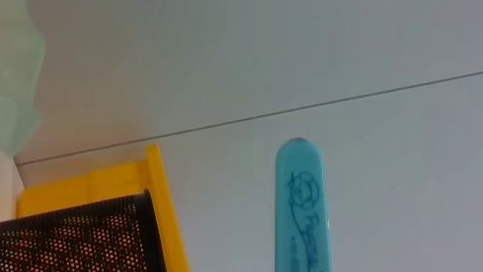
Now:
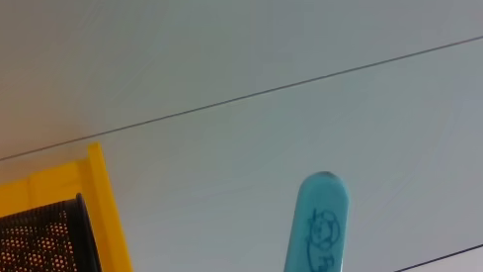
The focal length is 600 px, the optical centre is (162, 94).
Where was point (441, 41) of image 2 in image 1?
out of view
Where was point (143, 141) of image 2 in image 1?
[200, 146]
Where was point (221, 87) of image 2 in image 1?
[281, 96]
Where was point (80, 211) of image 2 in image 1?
[149, 205]
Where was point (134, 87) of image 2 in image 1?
[195, 91]
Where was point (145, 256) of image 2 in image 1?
[194, 262]
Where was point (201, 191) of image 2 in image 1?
[253, 200]
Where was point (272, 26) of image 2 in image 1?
[337, 36]
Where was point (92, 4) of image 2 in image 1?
[160, 7]
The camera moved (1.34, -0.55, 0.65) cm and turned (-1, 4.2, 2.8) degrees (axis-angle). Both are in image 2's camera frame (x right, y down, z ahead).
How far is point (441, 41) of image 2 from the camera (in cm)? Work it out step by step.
In image 1: out of view, so can't triangulate
Depth ≈ 55.4 cm
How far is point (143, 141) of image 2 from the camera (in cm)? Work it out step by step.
In image 1: (200, 146)
Lens distortion: small
Corrected for the turn = (200, 146) rotated by (1, -4.2, -2.8) degrees = (158, 135)
Disparity in x = 158 - 143 = 15 px
Pixels from centre = 158 - 162 = -4 px
Depth = (focal length * move right - pixels from centre * move ahead) / disparity = (600 * 1.34 - (-4) * 0.65) / 15 = (804 - (-2.6)) / 15 = 806.6 / 15 = 53.8 cm
